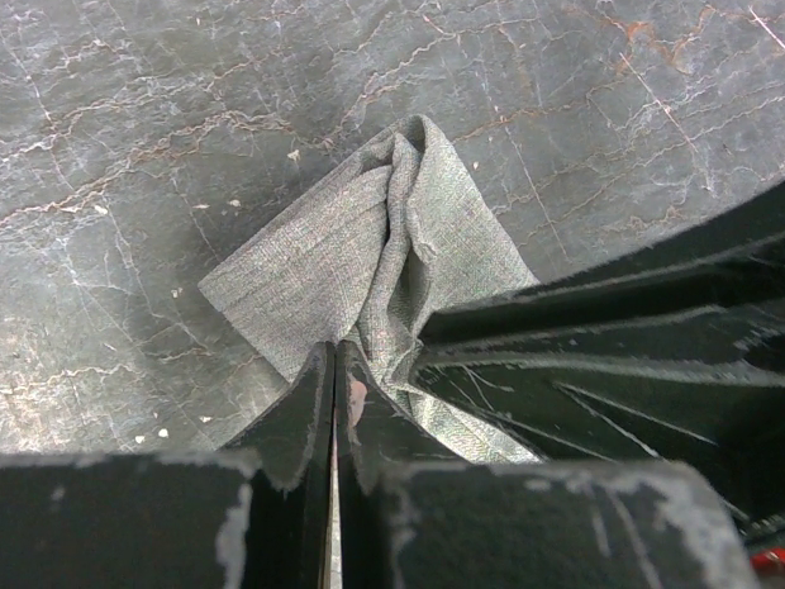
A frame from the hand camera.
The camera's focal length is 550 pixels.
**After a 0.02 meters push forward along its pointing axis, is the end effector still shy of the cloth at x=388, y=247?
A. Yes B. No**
A.

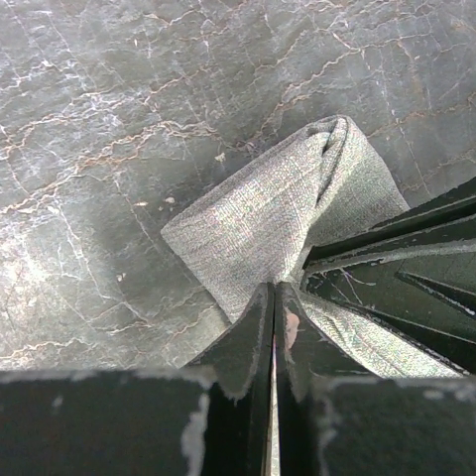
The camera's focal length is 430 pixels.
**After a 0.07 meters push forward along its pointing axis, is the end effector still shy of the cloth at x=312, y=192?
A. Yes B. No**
B.

